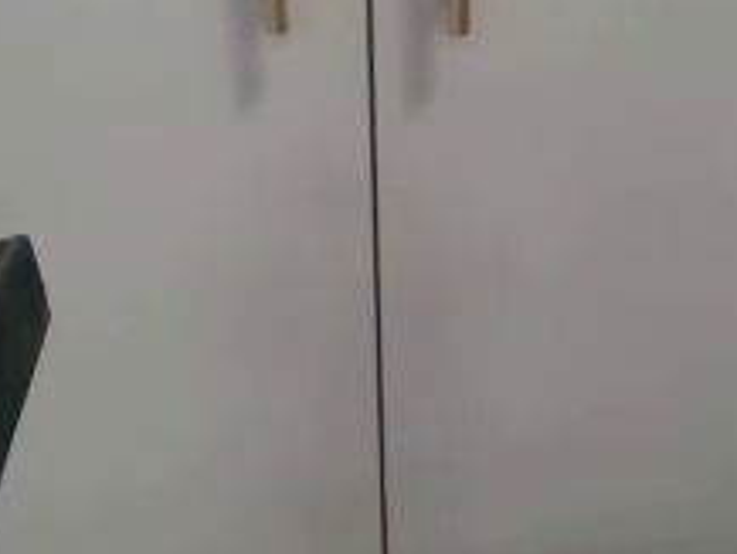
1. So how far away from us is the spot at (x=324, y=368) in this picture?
61 cm
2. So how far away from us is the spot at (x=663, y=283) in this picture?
58 cm
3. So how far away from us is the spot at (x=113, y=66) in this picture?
52 cm
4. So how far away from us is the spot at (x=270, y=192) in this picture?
56 cm
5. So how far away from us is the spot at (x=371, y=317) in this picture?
59 cm
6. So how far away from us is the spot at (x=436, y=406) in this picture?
63 cm
